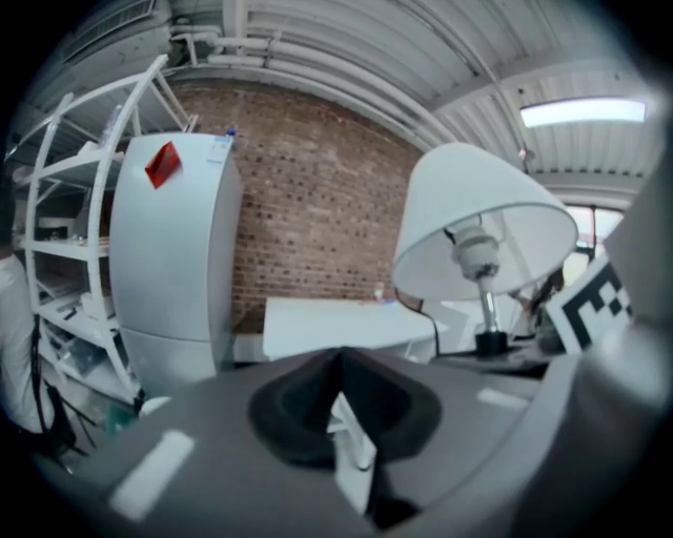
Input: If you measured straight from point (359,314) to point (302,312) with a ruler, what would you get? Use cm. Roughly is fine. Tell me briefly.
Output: A string stretched from point (359,314) to point (302,312) would measure 38cm.
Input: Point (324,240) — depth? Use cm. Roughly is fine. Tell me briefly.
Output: The camera's distance to point (324,240) comes out to 127cm.
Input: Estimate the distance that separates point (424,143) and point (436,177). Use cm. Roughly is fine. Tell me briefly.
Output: Between point (424,143) and point (436,177), the distance is 195cm.
